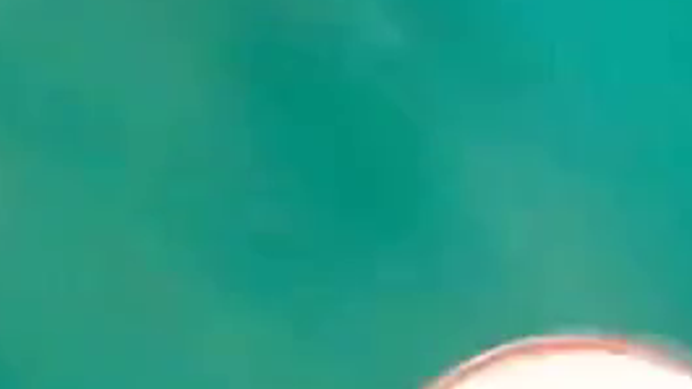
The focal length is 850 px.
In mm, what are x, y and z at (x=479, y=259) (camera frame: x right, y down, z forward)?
(34, 17, 215)

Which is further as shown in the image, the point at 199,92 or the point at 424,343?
the point at 199,92

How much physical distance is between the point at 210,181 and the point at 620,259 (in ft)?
0.422

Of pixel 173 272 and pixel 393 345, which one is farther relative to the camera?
pixel 173 272

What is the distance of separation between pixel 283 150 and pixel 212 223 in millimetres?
30

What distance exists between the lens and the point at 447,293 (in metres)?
0.215

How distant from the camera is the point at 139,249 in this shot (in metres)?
0.269

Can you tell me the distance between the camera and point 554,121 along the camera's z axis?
0.730ft

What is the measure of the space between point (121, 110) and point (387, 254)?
0.120 metres

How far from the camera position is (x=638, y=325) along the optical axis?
0.189 meters

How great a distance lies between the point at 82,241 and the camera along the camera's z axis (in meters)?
0.282

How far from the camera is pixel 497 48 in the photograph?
24.1 centimetres

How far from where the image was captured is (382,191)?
23.8 cm

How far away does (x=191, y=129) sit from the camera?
28.1 centimetres

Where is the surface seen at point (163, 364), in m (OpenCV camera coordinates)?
(-0.052, 0.049, 0.246)

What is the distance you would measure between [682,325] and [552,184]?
50 mm

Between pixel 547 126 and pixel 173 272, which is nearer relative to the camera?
pixel 547 126

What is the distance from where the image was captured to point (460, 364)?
204mm

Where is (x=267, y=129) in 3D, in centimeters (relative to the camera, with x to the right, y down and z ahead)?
(-2.3, -1.9, 26.6)

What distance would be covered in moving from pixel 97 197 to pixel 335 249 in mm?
93

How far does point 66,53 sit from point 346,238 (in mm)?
148
